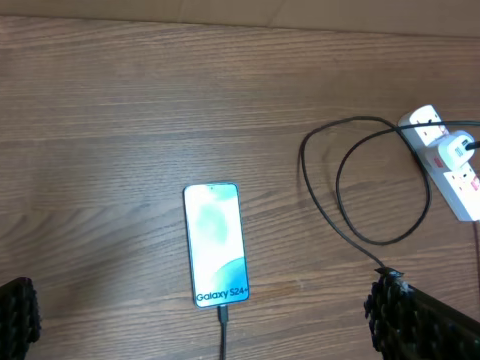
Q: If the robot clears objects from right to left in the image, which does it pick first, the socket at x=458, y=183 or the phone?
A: the socket
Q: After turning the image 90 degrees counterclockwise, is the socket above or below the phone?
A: above
